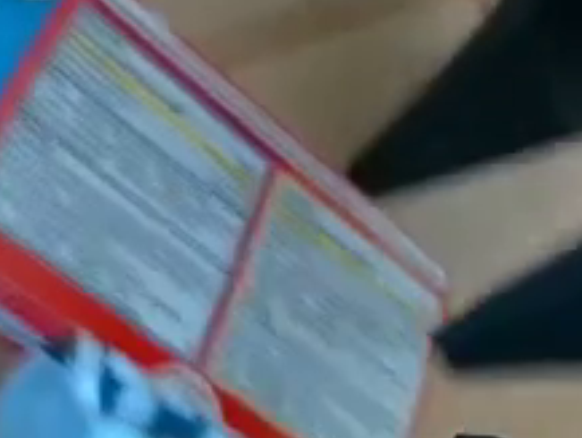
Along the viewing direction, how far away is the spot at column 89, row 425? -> 13.9 cm
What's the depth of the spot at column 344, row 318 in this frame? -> 20.2 cm
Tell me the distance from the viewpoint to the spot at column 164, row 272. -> 17.2 cm
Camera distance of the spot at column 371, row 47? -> 26.9 cm
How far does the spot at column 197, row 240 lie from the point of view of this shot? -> 18.0 cm
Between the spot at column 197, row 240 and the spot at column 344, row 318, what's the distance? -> 4.2 cm
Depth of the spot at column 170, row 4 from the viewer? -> 22.2 cm
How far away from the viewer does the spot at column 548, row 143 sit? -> 22.8 cm
